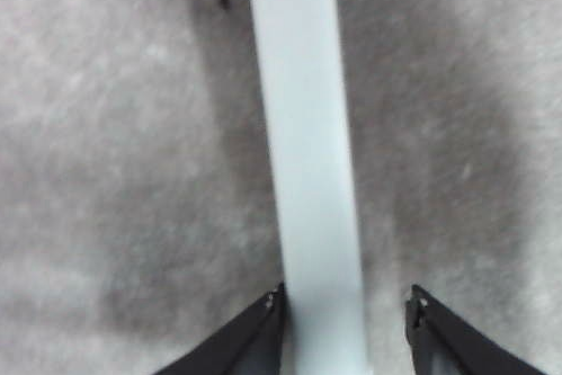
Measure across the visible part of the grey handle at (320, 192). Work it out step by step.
Physical size: about 1.8 cm
Opposite edges: (276, 198), (353, 189)
Size in pixels = sqrt((353 - 276)^2 + (198 - 189)^2) = 78 px
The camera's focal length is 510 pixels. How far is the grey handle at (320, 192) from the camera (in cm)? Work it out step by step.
Depth = focal length * physical size / size in pixels = 510 * 1.8 / 78 = 11.8 cm
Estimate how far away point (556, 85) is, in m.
0.140
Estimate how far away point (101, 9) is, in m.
0.129
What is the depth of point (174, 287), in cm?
13.1
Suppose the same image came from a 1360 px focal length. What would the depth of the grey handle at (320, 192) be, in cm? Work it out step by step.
Depth = focal length * physical size / size in pixels = 1360 * 1.8 / 78 = 31.4 cm
